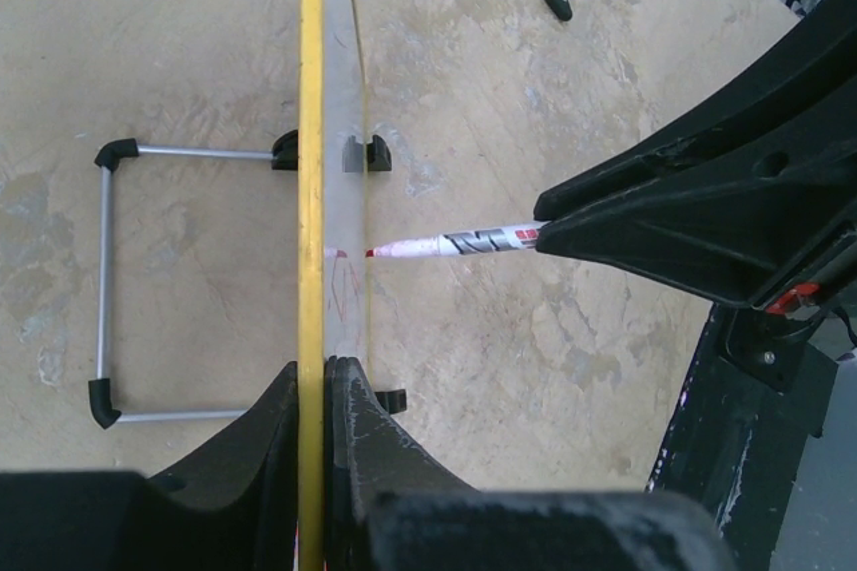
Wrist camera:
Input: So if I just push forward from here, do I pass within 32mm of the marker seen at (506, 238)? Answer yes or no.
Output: No.
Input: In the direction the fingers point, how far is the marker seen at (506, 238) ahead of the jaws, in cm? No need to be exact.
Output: 8
